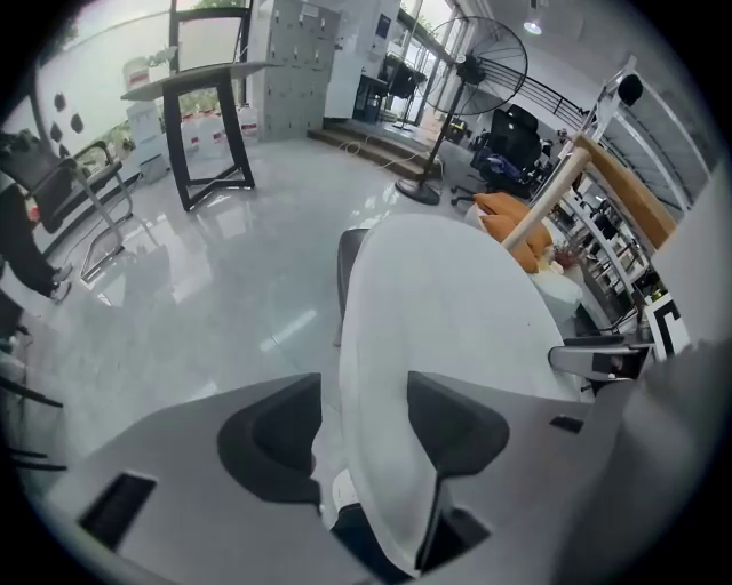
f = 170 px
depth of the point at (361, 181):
54.0in
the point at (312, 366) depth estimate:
20.7in
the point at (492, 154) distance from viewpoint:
47.0in
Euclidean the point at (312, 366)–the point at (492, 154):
83.6in
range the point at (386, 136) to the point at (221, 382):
119.8in
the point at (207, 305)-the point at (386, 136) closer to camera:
the point at (207, 305)
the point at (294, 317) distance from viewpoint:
23.9in
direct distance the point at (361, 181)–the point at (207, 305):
55.6in
